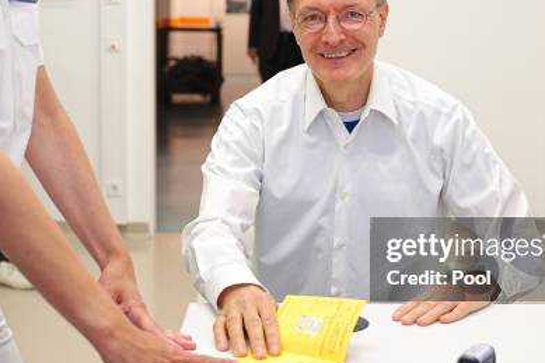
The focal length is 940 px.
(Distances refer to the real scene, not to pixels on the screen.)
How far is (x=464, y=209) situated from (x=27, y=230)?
48.4 inches

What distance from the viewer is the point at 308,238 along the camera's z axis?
223cm

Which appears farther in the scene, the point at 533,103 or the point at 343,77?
the point at 533,103

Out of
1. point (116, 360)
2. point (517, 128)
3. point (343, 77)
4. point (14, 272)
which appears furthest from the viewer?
point (517, 128)

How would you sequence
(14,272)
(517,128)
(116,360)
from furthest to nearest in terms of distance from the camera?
(517,128) → (14,272) → (116,360)

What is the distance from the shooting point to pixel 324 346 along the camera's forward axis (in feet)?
4.97

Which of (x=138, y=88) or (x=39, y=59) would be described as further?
(x=138, y=88)

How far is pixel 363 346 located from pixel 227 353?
225mm

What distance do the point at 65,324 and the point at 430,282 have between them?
104 inches

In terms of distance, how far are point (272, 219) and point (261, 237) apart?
0.07 m

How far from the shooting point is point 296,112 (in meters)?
2.24

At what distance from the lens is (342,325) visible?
1.53m

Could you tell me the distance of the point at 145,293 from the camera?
4568mm

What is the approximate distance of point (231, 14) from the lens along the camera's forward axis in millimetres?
19914

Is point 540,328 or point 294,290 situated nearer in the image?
point 540,328

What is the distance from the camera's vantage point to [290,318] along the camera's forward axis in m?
1.60

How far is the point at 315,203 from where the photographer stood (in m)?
2.22

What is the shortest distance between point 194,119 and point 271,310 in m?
10.1

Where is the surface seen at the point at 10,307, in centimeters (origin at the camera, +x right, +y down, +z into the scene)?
(-120, 58, 435)

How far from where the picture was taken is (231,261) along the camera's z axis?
5.97 ft

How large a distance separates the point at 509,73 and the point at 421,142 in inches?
141

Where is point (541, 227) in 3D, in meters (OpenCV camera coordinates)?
(0.59, 0.10, 2.06)

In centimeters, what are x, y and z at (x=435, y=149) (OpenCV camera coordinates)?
(39, -8, 223)
